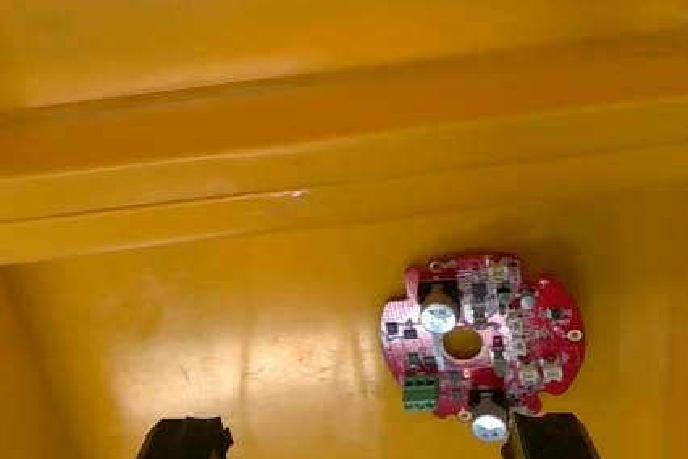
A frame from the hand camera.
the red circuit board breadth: 90 mm
